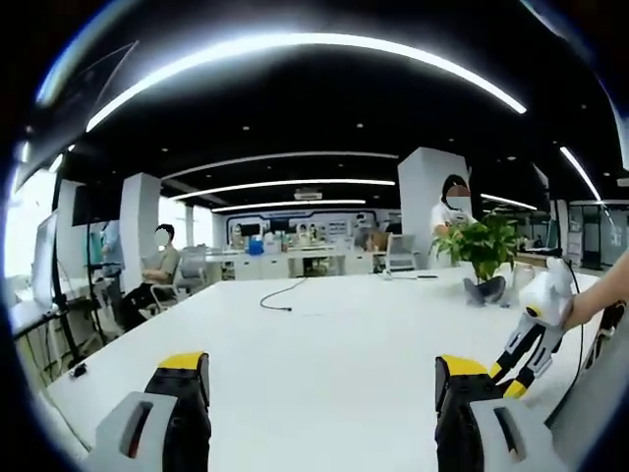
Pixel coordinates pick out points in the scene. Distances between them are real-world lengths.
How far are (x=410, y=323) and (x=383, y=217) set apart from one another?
4595 millimetres

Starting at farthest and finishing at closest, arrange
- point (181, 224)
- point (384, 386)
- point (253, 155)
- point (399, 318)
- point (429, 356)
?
point (181, 224)
point (253, 155)
point (399, 318)
point (429, 356)
point (384, 386)

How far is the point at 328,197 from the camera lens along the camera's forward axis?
4813 mm

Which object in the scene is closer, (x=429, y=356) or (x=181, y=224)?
(x=429, y=356)

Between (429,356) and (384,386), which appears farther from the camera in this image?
(429,356)

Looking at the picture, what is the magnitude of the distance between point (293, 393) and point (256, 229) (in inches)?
201.67

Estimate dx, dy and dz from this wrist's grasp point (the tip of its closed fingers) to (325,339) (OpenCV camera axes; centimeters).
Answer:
(0.3, 14.8, 33.7)

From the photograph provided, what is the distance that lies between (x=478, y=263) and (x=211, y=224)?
5608 millimetres

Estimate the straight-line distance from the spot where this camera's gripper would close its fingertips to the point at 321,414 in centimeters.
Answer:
19.8

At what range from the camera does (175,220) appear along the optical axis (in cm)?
420.6

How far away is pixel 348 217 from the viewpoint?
4.841 meters

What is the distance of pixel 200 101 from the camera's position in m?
1.567

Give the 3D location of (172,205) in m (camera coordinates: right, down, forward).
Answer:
(-3.845, -1.257, 4.078)

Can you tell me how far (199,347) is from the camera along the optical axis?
390 millimetres

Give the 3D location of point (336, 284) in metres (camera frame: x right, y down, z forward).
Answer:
(0.056, 0.149, 1.037)

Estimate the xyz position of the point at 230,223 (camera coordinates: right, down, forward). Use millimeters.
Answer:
(-2508, -826, 5047)

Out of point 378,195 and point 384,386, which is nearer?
point 384,386

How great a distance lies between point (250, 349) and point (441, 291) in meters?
0.749

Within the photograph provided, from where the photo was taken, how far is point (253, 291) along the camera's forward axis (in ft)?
3.075

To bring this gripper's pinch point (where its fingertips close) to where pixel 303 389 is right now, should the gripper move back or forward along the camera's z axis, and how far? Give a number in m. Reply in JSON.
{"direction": "forward", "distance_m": 0.159}

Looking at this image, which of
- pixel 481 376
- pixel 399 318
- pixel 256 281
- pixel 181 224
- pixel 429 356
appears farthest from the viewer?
pixel 181 224

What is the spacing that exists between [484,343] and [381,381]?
260mm

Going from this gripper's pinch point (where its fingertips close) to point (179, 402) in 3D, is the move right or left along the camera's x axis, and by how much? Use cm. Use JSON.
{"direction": "left", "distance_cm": 5.2}

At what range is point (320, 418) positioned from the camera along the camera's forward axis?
0.713 feet

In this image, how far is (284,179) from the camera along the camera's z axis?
178.67 inches

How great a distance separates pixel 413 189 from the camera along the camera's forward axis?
334.8 cm

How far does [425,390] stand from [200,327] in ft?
1.900
